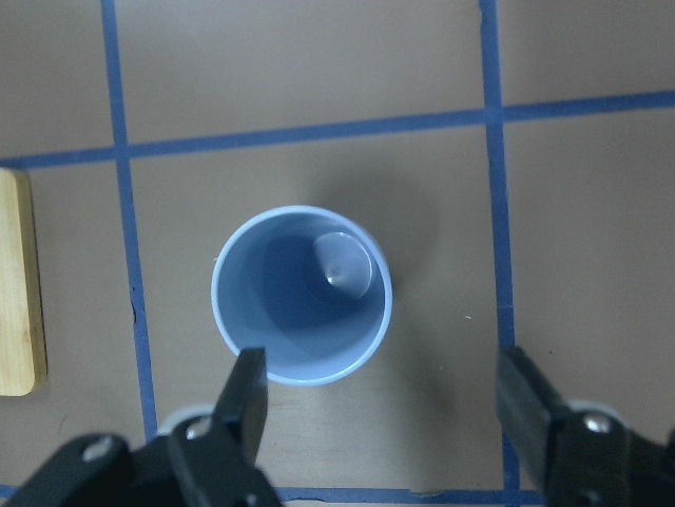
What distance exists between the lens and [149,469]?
9.8 centimetres

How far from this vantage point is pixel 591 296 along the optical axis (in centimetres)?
29.1

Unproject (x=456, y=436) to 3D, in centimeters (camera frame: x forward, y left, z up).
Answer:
(31.0, -6.9, -11.6)

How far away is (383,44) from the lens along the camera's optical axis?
29.6 cm

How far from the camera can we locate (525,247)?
0.965 ft

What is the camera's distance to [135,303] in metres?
0.333

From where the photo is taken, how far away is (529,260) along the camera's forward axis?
0.966ft

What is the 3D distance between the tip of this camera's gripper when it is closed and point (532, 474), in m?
0.052

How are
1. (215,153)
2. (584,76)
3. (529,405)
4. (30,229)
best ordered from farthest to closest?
(30,229), (215,153), (584,76), (529,405)

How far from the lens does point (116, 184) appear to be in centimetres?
32.8

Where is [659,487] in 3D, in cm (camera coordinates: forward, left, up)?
(9.4, -6.0, -4.5)

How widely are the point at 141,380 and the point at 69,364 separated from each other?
5.5 centimetres

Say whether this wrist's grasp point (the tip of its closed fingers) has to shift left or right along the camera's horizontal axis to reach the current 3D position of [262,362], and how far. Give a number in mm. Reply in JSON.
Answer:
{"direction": "left", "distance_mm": 37}

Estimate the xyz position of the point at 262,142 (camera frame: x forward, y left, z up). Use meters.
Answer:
(0.311, 0.053, 0.069)

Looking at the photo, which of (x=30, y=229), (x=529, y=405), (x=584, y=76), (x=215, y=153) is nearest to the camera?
(x=529, y=405)

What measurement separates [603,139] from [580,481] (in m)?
0.251

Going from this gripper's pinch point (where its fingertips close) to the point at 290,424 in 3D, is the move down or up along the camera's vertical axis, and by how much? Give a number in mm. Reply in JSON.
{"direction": "down", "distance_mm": 75}

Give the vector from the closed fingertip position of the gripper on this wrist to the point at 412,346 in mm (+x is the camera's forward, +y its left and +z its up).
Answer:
(150, -30, -21)

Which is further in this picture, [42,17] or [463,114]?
[42,17]

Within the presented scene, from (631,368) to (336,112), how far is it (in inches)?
9.19

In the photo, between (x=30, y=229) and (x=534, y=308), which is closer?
(x=534, y=308)

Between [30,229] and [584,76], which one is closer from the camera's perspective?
[584,76]

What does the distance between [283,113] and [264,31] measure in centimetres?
5.2

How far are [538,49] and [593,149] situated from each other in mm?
66

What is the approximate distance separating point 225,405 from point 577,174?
0.812ft

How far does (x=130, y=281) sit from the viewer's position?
33.3 centimetres

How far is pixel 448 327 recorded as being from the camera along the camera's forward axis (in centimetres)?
30.5
